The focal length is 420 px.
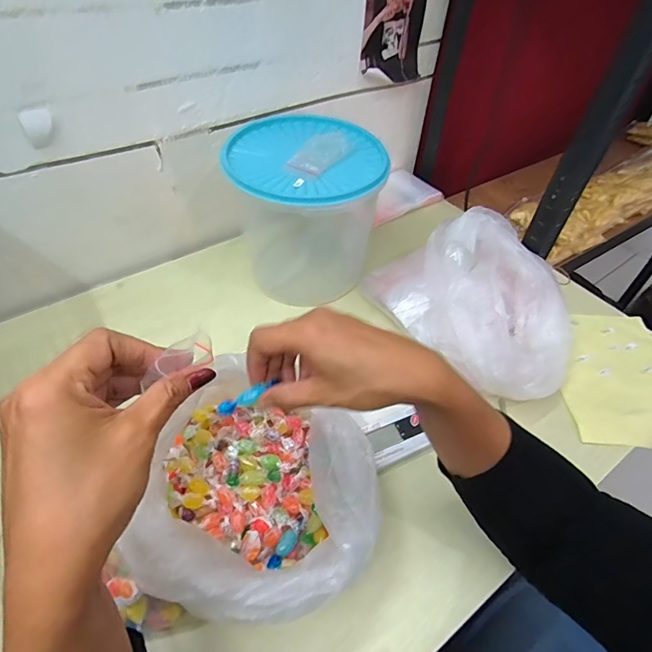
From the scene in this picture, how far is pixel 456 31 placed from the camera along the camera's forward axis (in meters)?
0.65

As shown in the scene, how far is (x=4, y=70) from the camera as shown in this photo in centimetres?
42.0

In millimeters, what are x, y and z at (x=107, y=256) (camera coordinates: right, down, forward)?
(-325, -103, 619)

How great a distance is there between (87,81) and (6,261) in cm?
25.6

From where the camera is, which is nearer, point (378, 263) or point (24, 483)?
point (24, 483)

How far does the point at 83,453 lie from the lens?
19.0 cm

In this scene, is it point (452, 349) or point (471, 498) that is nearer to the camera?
point (471, 498)

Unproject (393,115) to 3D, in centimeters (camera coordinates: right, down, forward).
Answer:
(12.1, -37.7, 74.6)

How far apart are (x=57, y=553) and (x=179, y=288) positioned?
0.49 meters

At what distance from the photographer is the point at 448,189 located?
0.82 meters

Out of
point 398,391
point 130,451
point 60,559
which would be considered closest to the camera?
point 60,559

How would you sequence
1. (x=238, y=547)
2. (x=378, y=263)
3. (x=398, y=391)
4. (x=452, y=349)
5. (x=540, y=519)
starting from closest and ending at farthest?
1. (x=398, y=391)
2. (x=540, y=519)
3. (x=238, y=547)
4. (x=452, y=349)
5. (x=378, y=263)

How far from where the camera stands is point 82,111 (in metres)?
0.48

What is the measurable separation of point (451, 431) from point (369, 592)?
0.629 ft

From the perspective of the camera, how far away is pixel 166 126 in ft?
1.78

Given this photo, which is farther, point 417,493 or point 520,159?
point 520,159

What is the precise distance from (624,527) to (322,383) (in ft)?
0.85

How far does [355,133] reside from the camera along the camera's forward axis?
56.1 centimetres

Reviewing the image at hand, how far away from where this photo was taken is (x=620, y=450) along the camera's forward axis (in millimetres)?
474

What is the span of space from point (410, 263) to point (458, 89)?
13.31 inches

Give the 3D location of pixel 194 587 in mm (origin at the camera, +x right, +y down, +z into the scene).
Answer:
(-92, 184, 293)

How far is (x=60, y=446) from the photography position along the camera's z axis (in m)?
0.19

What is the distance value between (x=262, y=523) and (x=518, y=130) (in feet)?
2.20
